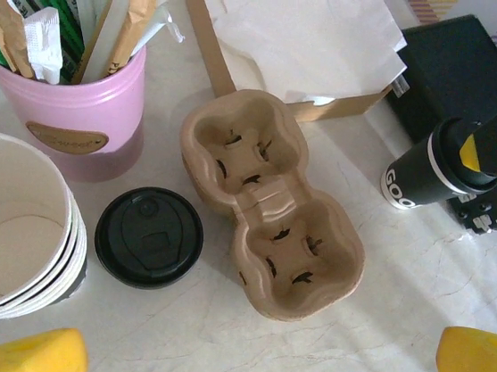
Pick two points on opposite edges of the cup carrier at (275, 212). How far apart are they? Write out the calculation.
True size ≈ 21.4 cm
Endpoints: (218, 97), (324, 308)
Size in the image = √((324 - 218)² + (308 - 97)²) = 236 px
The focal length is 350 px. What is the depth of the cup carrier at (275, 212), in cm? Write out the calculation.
Distance = focal length · true size / size in the image = 350 · 21.4 / 236 = 31.7 cm
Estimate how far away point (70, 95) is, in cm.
22.0
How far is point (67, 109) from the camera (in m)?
0.232
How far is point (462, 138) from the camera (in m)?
0.355
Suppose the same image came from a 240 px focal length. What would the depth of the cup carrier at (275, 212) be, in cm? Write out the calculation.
Distance = focal length · true size / size in the image = 240 · 21.4 / 236 = 21.8 cm
